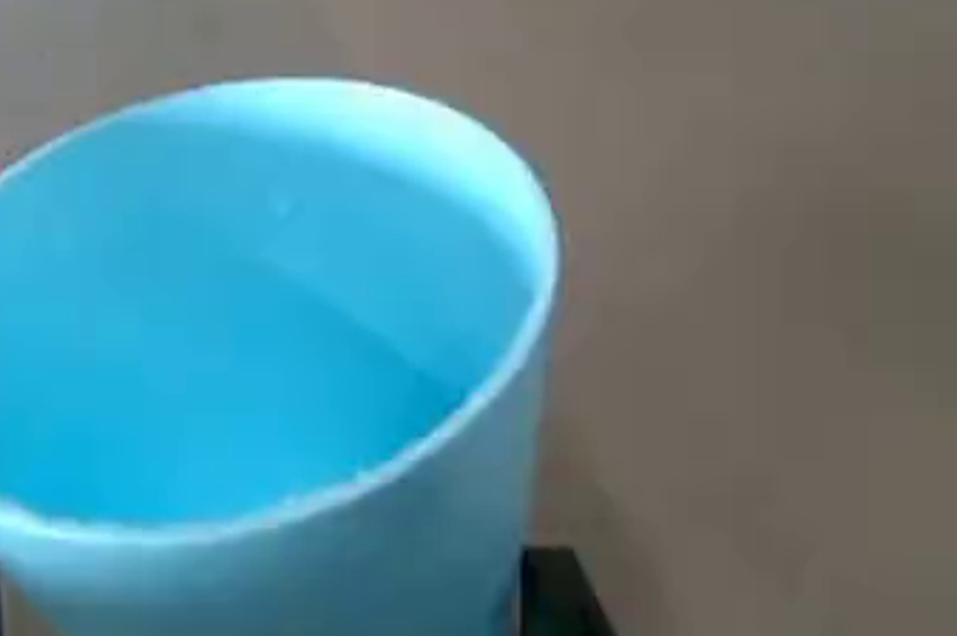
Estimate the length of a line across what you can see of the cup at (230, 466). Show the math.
True span ≈ 7.0 cm
Endpoints: (50, 617), (549, 201)
Span in the image = √((549 - 50)² + (617 - 201)²) = 650 px
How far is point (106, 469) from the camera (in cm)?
15.7
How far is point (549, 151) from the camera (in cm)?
27.3
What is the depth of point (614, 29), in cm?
31.5
